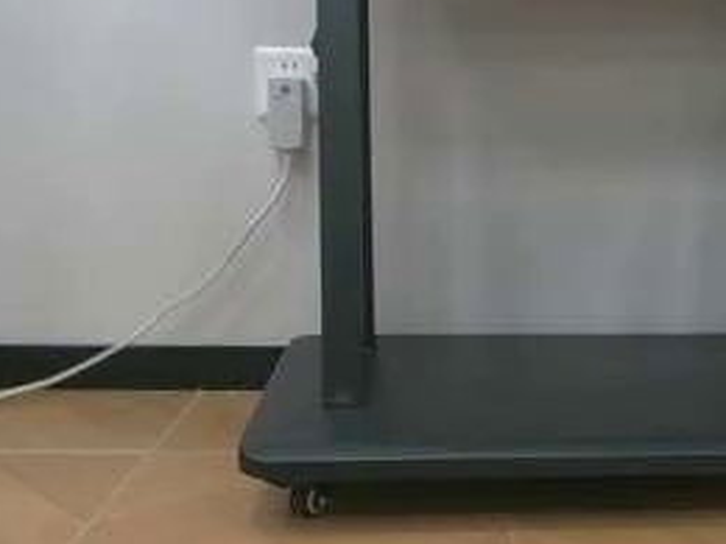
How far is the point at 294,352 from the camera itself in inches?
51.95

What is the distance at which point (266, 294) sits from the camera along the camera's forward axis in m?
1.46

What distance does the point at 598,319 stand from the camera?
141.0 cm

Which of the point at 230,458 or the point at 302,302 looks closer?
the point at 230,458

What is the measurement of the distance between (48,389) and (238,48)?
1.655ft

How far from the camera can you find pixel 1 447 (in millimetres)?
1288

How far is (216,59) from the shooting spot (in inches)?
55.45

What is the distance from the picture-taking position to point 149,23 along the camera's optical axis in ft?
4.62

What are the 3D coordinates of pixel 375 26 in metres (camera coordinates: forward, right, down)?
(1.380, 0.020, -0.296)

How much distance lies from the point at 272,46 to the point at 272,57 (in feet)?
0.05

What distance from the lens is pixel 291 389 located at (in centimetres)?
117.8

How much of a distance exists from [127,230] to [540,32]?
0.58 m

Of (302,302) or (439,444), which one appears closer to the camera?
(439,444)

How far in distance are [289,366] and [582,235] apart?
1.366 ft

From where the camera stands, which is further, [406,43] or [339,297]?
[406,43]

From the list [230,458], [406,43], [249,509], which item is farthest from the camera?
[406,43]

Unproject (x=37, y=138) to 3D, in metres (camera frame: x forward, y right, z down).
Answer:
(1.452, -0.393, -0.161)

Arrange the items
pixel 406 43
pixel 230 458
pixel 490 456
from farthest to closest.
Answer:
pixel 406 43 → pixel 230 458 → pixel 490 456

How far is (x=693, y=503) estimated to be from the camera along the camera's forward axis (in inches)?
41.10

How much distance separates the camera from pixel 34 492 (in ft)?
3.77

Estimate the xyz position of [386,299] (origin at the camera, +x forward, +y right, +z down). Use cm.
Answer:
(143.1, 3.4, 3.7)

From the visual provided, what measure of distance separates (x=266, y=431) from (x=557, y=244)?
1.725ft

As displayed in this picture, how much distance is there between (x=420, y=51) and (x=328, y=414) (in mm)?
512
